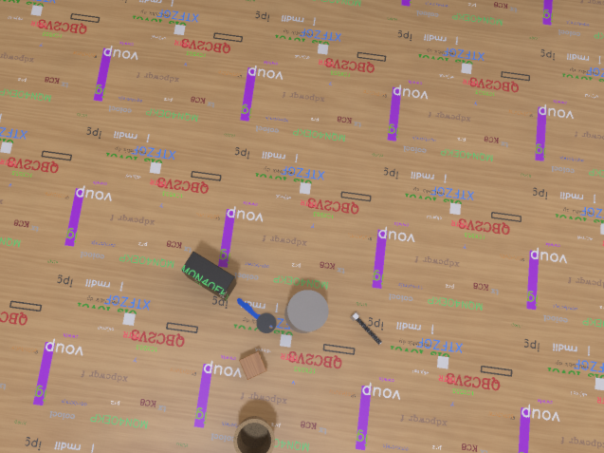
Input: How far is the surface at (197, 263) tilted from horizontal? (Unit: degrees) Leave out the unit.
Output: 0
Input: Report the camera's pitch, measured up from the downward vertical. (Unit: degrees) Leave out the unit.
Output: 12
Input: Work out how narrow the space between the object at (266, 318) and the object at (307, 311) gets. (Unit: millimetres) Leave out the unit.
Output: 10
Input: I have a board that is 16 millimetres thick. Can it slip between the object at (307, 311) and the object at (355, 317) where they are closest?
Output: yes
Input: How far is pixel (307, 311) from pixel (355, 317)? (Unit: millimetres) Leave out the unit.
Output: 78
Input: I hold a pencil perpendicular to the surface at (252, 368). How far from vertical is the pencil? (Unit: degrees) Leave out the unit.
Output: 0
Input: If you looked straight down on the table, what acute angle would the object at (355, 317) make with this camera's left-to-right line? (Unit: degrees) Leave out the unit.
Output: 46
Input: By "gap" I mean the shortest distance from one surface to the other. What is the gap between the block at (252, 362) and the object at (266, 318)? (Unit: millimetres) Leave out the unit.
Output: 21
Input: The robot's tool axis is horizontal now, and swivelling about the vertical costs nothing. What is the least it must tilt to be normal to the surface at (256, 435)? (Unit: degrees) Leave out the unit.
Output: 90
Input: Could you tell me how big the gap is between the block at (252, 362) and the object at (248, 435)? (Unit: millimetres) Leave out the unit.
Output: 39
